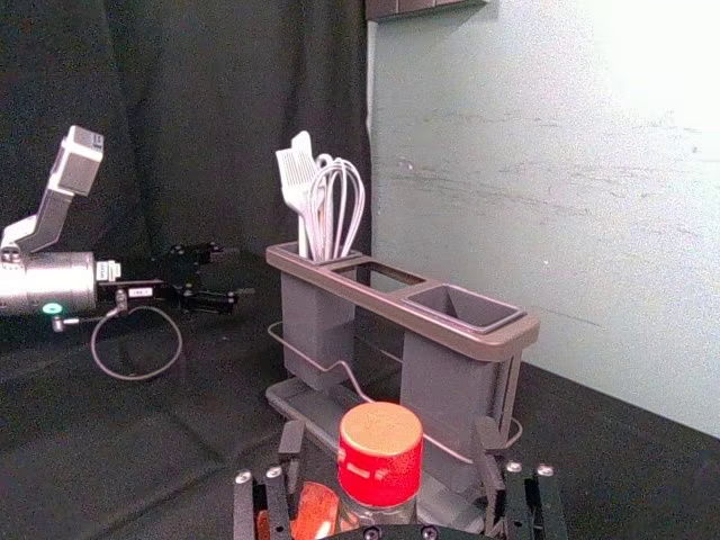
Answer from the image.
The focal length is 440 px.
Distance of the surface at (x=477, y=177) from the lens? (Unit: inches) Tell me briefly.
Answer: The distance from the camera to the surface at (x=477, y=177) is 33.2 in.
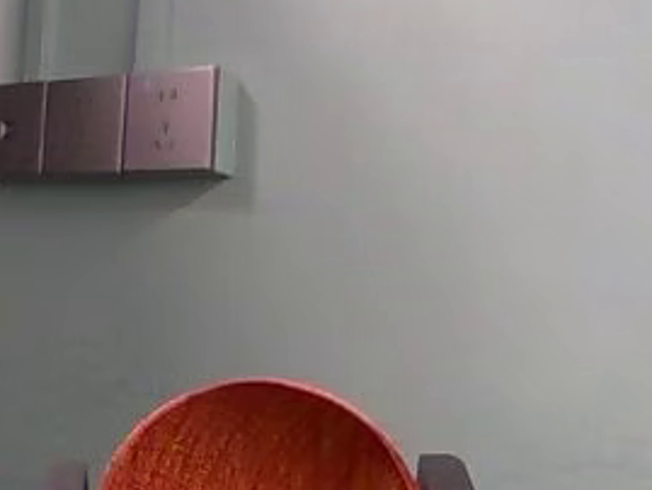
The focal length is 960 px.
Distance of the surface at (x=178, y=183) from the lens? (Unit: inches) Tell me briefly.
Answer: The distance from the camera to the surface at (x=178, y=183) is 31.0 in.
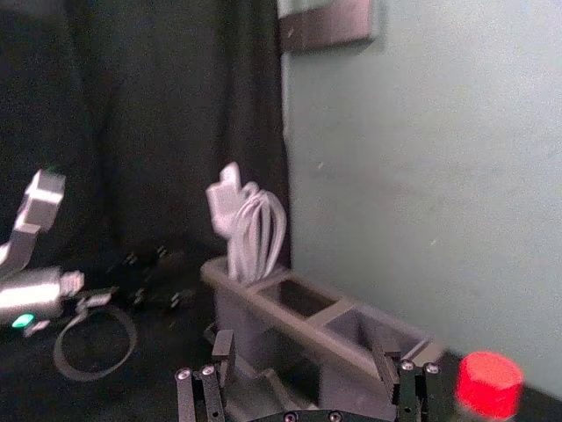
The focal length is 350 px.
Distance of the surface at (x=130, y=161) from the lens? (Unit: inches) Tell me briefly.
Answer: The distance from the camera to the surface at (x=130, y=161) is 31.6 in.
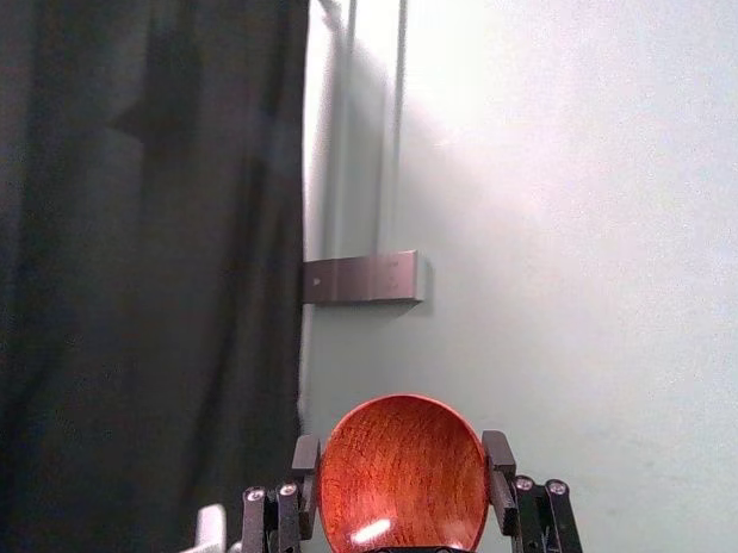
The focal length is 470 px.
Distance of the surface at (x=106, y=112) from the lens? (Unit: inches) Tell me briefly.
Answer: The distance from the camera to the surface at (x=106, y=112) is 30.0 in.
